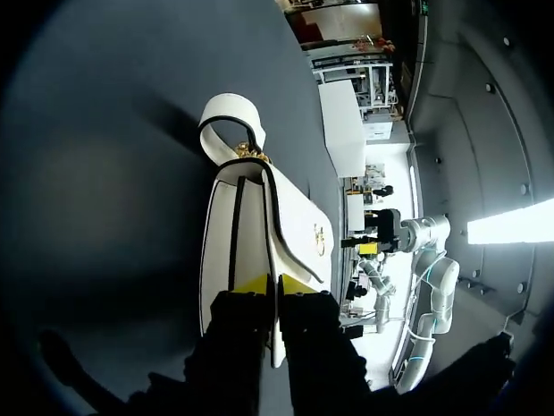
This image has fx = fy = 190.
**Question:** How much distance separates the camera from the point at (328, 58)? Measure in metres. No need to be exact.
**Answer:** Somewhere near 2.2 m.

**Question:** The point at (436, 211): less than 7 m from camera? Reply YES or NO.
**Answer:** YES.

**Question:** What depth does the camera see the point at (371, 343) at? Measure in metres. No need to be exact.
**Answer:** I'd estimate 3.5 m.

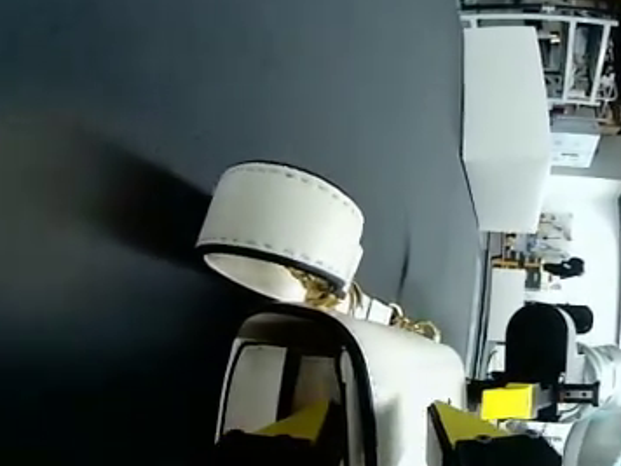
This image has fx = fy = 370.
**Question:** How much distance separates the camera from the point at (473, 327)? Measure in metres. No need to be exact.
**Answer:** Somewhere near 0.8 m.

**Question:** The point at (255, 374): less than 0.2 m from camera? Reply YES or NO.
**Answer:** YES.

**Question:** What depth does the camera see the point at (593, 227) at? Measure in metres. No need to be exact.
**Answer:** I'd estimate 4.2 m.

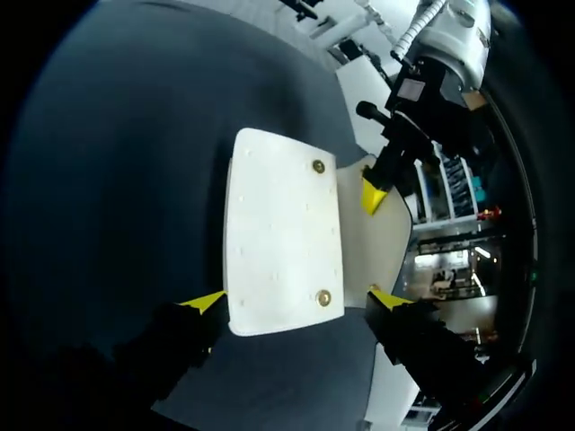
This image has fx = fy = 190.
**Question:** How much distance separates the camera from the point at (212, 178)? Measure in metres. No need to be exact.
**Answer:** Somewhere near 0.2 m.

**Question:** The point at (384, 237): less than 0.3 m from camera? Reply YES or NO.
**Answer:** YES.

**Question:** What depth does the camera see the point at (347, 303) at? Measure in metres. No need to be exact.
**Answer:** I'd estimate 0.2 m.

